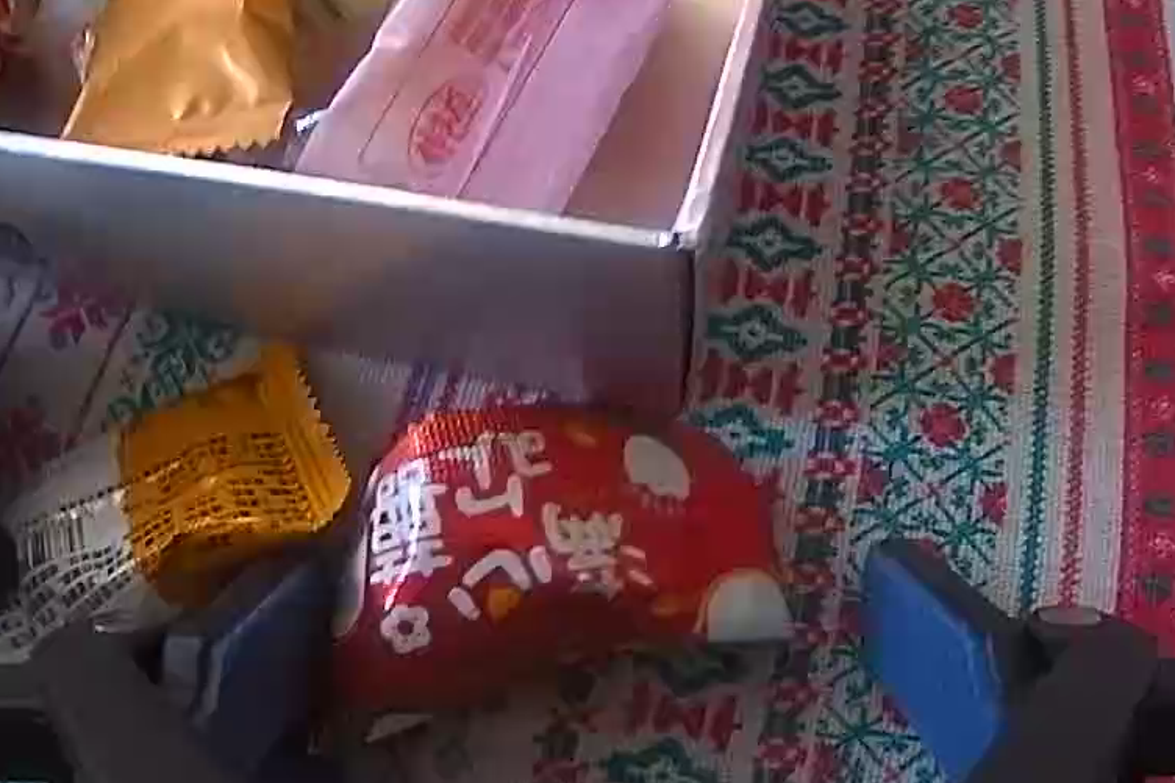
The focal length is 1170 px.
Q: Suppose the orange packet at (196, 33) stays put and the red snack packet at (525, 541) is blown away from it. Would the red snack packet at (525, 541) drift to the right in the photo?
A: Yes.
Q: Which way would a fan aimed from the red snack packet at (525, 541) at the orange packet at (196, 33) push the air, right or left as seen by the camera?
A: Left.
